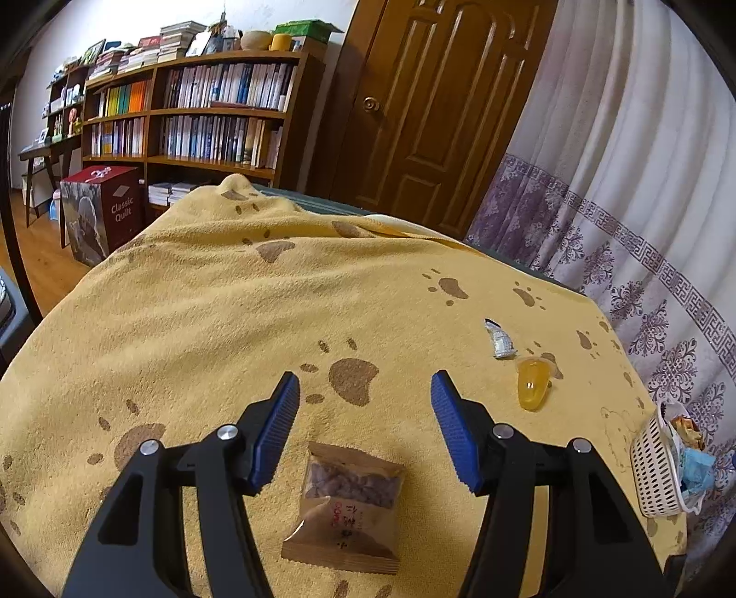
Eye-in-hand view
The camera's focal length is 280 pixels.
* **depth at point (184, 367):** 166 mm
* **point (313, 179) vs point (428, 492) nearer:** point (428, 492)
* **less depth (point (550, 118) vs point (401, 178)):** point (550, 118)
* **camera-to-point (341, 143) distance:** 1140 mm
* **point (218, 252) depth from viewpoint:** 257 mm
